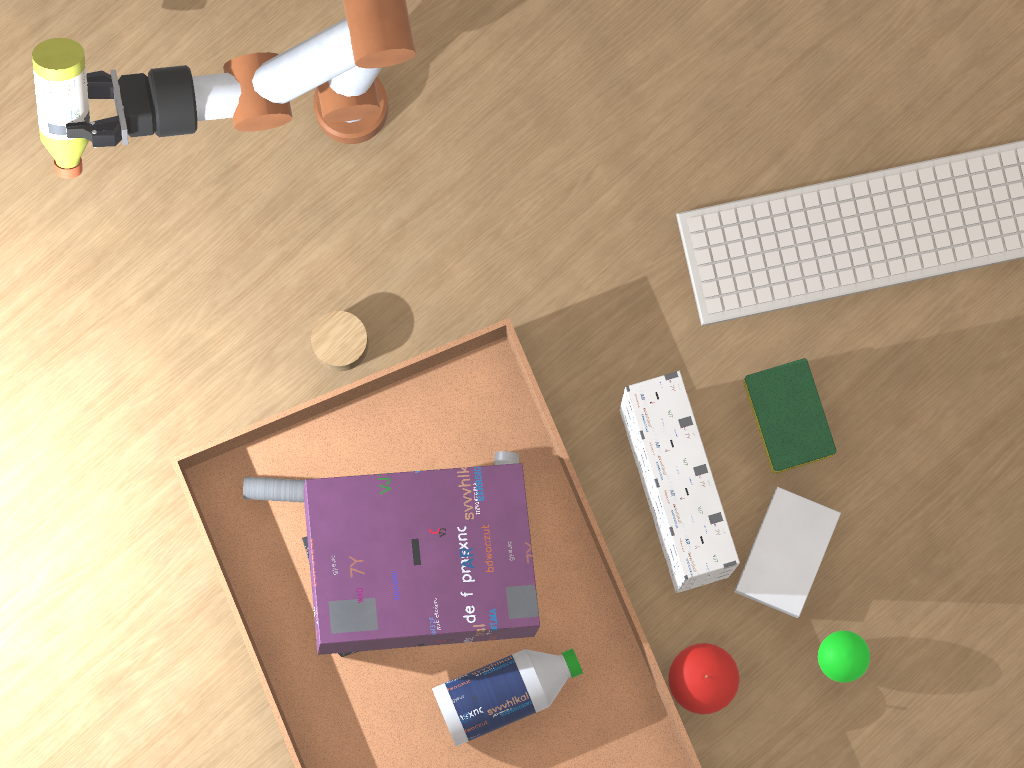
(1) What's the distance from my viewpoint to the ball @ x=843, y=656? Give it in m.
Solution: 3.13 meters
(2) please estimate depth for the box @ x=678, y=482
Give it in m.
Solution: 3.04 meters
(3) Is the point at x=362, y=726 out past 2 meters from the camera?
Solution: yes
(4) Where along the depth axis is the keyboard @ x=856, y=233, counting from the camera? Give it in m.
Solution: 3.24 meters
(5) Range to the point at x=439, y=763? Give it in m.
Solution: 3.16 meters
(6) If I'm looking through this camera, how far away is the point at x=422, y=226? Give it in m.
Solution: 3.26 meters
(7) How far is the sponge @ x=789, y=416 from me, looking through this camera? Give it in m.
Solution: 3.20 meters
